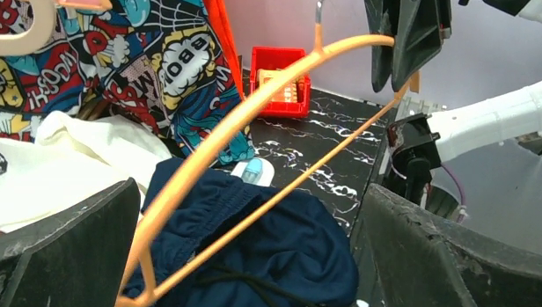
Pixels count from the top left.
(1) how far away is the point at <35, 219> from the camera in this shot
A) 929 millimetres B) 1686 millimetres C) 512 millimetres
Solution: C
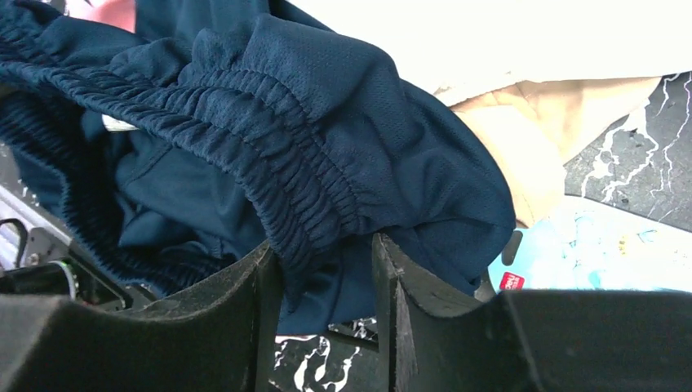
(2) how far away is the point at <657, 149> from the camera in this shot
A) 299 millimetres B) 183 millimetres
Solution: B
